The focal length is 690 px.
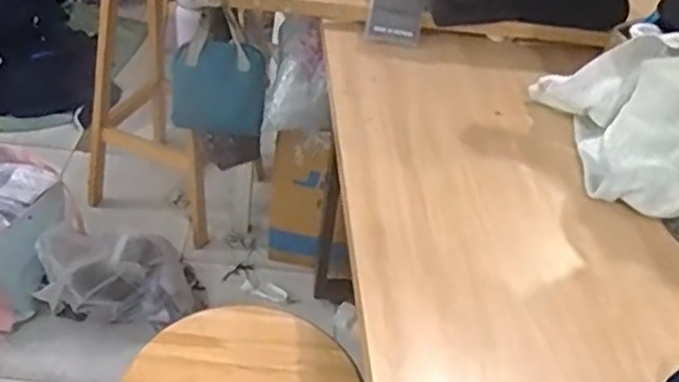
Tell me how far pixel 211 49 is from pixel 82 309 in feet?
2.126

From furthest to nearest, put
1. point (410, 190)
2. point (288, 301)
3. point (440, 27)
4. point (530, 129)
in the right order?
point (288, 301), point (440, 27), point (530, 129), point (410, 190)

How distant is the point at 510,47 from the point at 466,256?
1.820 ft

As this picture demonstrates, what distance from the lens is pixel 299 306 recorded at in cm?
170.5

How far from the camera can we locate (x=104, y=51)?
63.07 inches

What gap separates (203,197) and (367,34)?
2.814 ft

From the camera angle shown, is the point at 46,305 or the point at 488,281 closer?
the point at 488,281

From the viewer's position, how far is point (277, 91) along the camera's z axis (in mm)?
1373

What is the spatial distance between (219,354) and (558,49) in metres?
0.787

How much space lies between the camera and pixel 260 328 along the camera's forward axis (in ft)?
2.929

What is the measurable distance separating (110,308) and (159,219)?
42.9 centimetres

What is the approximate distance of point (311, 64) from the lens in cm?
136.9

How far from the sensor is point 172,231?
6.282 feet

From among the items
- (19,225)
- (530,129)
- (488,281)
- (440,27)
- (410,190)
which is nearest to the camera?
(488,281)

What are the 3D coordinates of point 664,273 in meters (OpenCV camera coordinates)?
(0.371, 0.096, 0.824)

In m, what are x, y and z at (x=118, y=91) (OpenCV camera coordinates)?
(-0.724, -0.326, 2.231)

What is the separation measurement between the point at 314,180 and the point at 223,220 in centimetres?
41.0

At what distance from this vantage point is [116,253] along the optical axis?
155.6 cm

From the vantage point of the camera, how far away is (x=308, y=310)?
170.1cm

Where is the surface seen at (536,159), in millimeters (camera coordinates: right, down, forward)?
(265, -42, 969)

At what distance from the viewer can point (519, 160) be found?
968 mm

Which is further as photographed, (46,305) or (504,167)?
(46,305)

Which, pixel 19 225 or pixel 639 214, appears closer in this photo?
pixel 639 214
